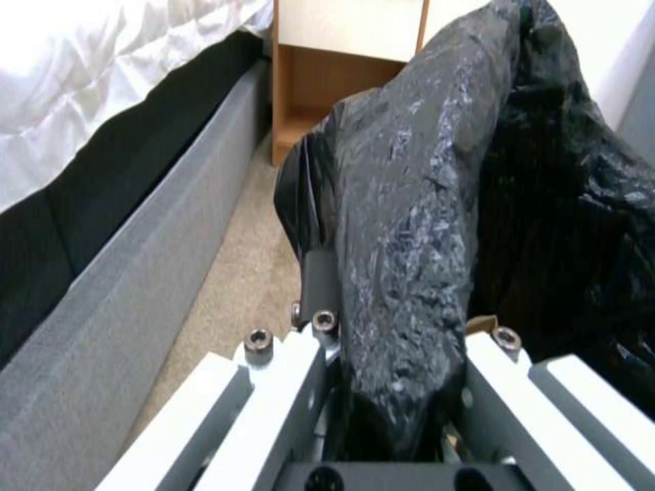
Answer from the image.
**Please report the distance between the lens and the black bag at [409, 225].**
Looks like 9.1 centimetres.

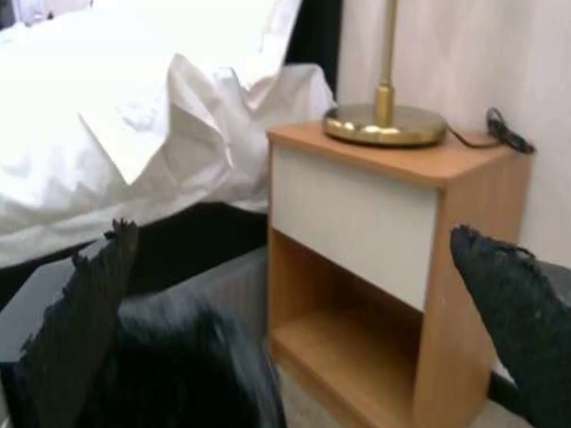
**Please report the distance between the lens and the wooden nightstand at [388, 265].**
Looks like 61.3 centimetres.

